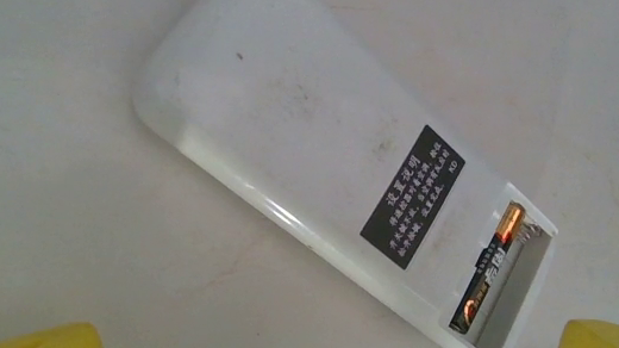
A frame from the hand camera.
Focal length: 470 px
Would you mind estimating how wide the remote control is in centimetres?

4.9 centimetres.

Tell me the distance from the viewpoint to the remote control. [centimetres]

11.2 centimetres.

